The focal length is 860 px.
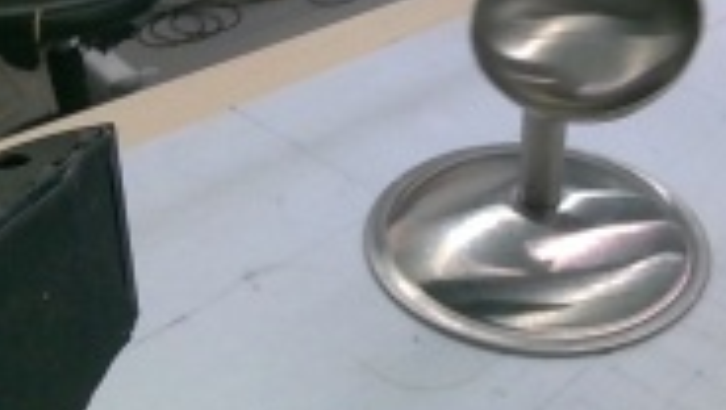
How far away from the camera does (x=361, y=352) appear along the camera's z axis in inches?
12.73

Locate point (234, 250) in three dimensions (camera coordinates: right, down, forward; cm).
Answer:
(-5.3, 1.8, 37.8)

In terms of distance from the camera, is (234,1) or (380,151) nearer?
(380,151)

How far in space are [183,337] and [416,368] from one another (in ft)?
0.290

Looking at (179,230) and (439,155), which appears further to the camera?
(439,155)

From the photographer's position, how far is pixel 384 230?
1.242ft

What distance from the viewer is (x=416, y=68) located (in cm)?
52.2

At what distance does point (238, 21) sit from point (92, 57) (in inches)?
17.51

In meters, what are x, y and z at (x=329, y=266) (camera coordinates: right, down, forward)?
(-0.013, 0.025, 0.366)

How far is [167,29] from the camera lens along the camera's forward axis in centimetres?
217.3

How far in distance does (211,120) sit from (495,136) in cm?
15.5

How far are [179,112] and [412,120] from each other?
0.134 metres

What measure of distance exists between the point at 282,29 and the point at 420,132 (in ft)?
5.776

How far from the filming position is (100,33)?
1205mm

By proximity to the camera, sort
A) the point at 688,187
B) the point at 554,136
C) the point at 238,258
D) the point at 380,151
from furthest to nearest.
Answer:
the point at 380,151
the point at 688,187
the point at 238,258
the point at 554,136

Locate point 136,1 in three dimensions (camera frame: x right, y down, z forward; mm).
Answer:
(-318, -289, 1227)

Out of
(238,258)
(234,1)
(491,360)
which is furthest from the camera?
(234,1)

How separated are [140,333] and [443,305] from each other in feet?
0.375

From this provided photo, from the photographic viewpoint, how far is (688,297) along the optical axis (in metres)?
0.334

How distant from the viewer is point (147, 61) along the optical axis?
2012 mm

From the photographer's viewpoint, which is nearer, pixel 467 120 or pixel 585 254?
pixel 585 254

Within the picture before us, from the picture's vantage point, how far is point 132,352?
330mm

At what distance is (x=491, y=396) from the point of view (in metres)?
0.303
